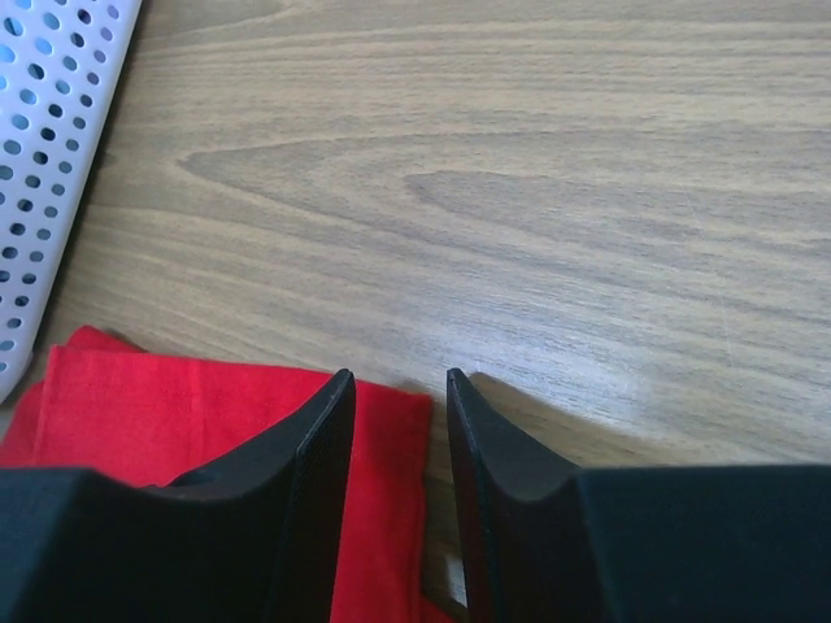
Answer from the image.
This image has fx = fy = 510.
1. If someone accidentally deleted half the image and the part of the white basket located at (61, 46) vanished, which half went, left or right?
left
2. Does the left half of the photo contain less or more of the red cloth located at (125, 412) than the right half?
more
